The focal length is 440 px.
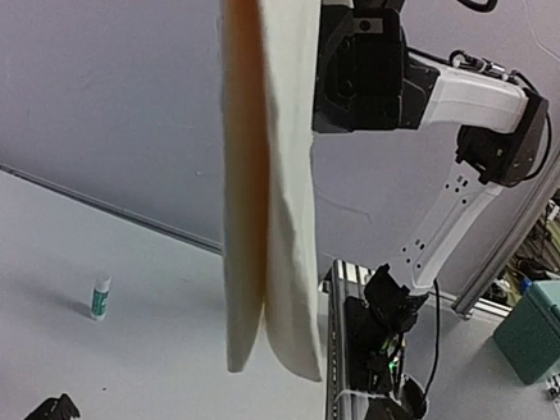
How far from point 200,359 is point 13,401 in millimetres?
257

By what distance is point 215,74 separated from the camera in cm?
66.4

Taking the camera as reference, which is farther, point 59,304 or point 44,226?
point 44,226

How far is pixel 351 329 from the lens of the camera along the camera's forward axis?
0.707 metres

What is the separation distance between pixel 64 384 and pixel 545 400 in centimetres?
87.1

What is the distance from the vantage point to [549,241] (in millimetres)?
4086

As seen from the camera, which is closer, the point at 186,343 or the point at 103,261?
the point at 186,343

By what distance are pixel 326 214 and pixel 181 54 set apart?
377 mm

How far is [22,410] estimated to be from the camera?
1.312ft

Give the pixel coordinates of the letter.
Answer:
(273, 156)

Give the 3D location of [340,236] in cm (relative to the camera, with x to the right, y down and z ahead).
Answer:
(11.3, 4.9, 81.8)

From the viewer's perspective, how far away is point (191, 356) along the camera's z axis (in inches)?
22.42

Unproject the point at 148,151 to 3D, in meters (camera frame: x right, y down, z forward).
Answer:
(-0.231, -0.103, 0.739)

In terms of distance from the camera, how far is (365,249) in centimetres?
83.2

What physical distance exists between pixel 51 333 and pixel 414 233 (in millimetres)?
512

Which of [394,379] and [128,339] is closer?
[128,339]

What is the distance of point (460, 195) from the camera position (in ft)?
1.756

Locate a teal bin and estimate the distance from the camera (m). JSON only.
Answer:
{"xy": [550, 329], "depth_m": 0.716}

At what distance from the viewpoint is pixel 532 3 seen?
0.574 metres
